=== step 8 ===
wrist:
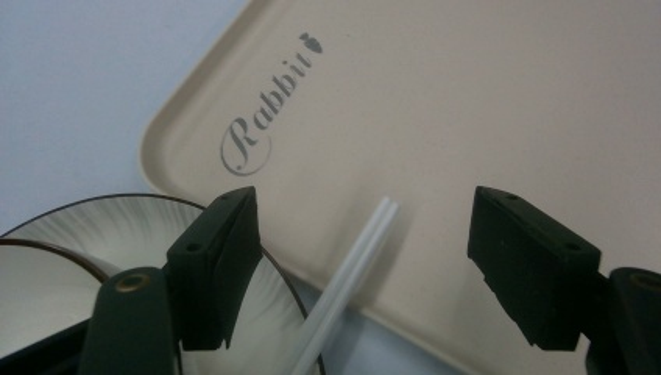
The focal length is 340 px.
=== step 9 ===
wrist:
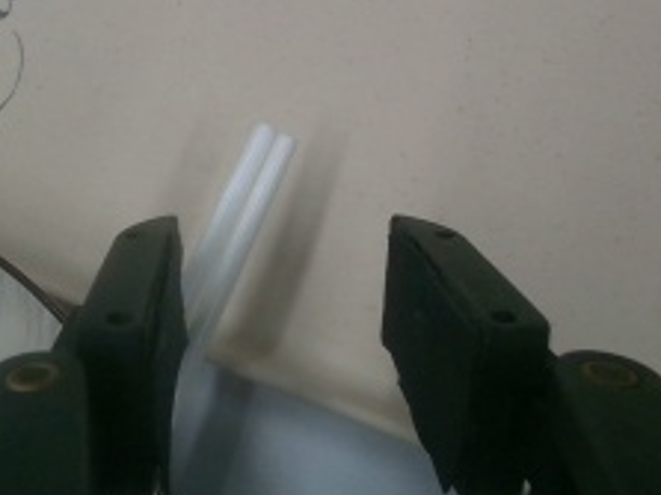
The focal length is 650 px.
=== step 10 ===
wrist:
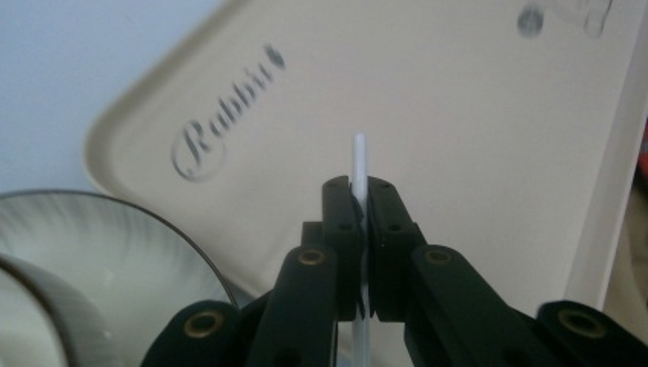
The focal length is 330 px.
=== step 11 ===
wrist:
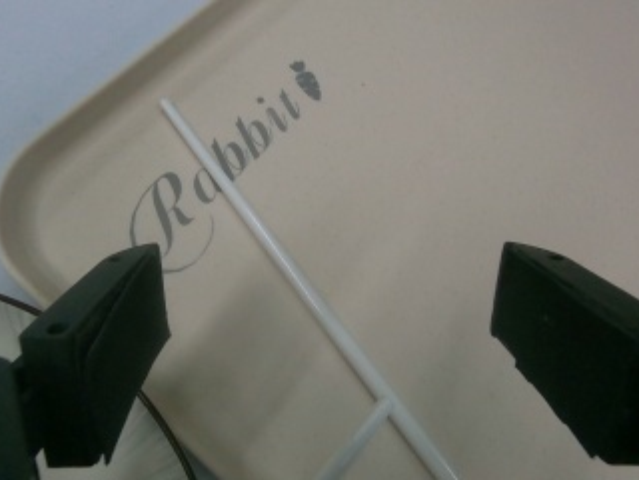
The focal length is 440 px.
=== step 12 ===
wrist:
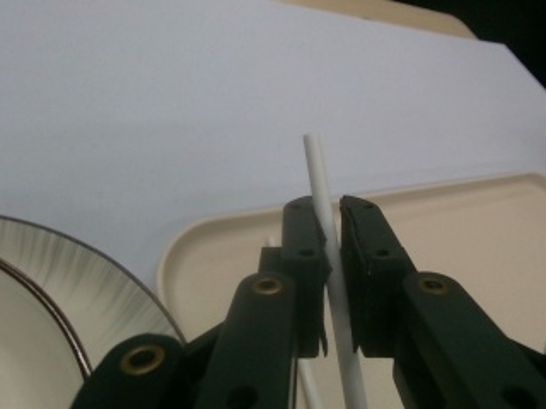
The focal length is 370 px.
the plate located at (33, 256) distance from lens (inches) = 5.6
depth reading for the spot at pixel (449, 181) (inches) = 11.3
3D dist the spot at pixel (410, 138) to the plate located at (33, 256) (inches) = 11.2
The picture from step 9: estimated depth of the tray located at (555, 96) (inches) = 6.2
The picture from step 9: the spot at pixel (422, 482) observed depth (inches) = 5.6
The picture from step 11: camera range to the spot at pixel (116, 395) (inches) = 2.8
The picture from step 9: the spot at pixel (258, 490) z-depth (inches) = 5.5
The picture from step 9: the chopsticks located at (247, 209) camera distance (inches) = 5.6
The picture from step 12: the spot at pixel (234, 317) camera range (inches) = 2.5
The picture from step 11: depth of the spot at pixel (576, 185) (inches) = 7.3
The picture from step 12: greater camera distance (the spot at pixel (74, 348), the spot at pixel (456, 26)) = spot at pixel (456, 26)
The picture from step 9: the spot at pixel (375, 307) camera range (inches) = 5.8
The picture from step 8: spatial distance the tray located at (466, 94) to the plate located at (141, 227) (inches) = 7.3
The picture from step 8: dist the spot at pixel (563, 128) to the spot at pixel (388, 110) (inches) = 3.7
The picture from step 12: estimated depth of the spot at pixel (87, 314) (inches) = 5.7
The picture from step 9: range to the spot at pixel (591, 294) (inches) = 5.9
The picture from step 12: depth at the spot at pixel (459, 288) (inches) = 2.7
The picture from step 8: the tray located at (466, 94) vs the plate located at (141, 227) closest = plate
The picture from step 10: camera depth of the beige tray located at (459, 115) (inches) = 8.3
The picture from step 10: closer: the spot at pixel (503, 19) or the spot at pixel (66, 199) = spot at pixel (66, 199)
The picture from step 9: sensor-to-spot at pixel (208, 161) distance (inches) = 5.9
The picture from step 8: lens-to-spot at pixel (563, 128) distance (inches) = 7.1
